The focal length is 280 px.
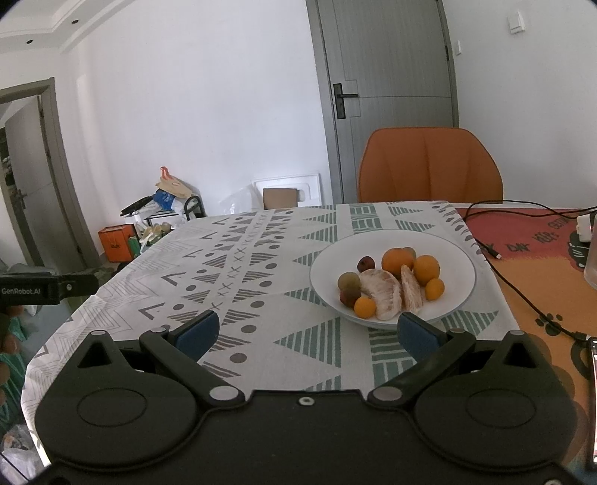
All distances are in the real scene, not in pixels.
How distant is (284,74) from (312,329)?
1.759 meters

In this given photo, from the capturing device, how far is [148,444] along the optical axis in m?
0.035

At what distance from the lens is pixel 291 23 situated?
138.5 centimetres

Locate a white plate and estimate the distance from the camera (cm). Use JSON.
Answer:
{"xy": [459, 299], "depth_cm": 26.6}

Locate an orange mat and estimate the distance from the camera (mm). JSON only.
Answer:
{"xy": [541, 261], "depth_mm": 345}

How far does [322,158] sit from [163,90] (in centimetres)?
136.5

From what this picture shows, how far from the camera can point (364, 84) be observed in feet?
5.010

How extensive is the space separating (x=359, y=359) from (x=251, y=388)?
112mm

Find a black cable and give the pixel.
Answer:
(522, 295)

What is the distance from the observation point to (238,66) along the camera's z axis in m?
1.571

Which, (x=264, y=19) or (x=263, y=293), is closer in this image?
(x=263, y=293)

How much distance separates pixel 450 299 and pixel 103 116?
282.8 cm

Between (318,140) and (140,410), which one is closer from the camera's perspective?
(140,410)

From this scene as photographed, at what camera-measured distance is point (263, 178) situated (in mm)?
1932

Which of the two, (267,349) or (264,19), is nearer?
(267,349)

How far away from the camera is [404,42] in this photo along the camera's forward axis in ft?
4.400

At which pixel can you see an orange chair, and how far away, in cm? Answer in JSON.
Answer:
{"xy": [429, 164], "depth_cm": 83.0}

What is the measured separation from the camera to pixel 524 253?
377 mm

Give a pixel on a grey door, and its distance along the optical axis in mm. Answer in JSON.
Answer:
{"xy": [388, 75], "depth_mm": 1469}

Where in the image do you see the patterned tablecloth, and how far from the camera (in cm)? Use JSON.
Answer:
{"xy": [261, 261], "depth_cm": 46.9}

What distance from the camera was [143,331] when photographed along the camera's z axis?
337 mm

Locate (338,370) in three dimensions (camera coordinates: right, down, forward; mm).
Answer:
(31, 122, 255)

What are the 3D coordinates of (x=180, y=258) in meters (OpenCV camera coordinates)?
(-0.256, 0.023, 0.524)
